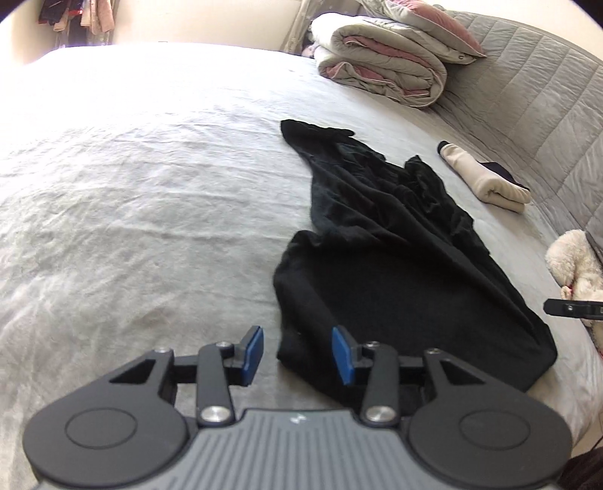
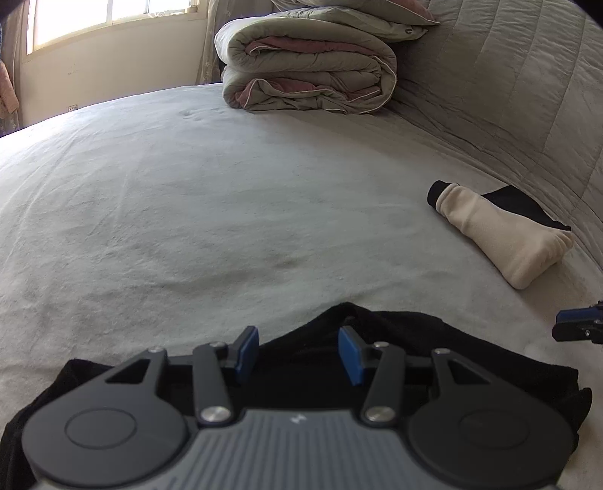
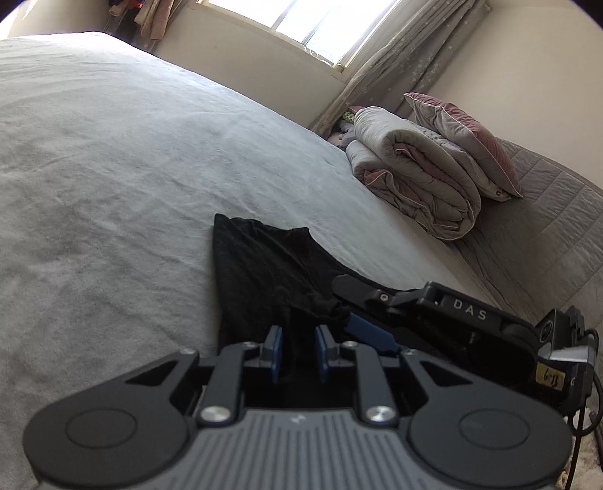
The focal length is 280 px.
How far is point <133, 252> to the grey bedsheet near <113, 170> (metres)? 0.109 metres
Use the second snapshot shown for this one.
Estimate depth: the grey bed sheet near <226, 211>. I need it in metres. 0.299 metres
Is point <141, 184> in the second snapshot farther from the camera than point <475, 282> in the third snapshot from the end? yep
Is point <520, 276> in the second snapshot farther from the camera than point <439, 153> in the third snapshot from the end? nope
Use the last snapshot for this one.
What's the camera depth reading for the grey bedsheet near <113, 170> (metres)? 0.209 metres
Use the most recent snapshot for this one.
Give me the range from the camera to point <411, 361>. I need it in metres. 0.084 metres
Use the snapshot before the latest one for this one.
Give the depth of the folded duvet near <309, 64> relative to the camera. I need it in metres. 0.601 metres
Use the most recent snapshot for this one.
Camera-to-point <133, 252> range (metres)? 0.165 metres
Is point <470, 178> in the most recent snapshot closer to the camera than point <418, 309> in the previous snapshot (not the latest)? nope
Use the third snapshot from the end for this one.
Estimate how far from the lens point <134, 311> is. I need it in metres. 0.166 metres
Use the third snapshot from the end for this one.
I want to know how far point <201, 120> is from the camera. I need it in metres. 0.375 metres
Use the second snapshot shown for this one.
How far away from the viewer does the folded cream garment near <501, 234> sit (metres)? 0.265 metres
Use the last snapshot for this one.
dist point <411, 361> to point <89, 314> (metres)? 0.149 metres
